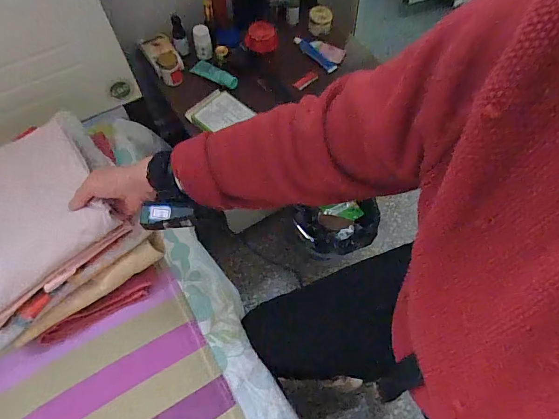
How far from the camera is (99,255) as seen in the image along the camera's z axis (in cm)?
48.8

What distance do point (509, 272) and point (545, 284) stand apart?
21 millimetres

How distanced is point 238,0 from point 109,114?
39.3cm

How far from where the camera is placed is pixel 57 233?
0.461 meters

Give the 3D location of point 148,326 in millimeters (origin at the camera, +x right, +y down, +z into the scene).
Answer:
(-193, 173, 526)

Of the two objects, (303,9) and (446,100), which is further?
(303,9)

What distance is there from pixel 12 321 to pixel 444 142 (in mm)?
539

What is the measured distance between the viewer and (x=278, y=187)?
0.387 m

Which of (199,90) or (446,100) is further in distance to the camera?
(199,90)

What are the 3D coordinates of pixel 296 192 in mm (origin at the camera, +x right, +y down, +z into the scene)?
(18, -18, 376)

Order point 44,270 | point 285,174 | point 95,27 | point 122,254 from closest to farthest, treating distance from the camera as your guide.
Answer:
1. point 285,174
2. point 44,270
3. point 122,254
4. point 95,27

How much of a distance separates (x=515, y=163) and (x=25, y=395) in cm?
61.3

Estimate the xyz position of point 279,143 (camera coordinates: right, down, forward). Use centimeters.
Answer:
(0.0, -6.9, 36.9)

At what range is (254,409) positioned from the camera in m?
0.498

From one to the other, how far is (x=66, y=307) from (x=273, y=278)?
674mm

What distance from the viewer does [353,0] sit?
0.973 meters

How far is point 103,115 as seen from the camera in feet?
2.451

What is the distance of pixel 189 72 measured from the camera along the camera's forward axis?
0.823 m

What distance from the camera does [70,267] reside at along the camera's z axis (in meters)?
0.469

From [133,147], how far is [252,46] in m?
0.345

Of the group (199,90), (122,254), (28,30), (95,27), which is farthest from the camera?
(199,90)

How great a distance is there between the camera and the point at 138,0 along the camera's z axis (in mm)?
865
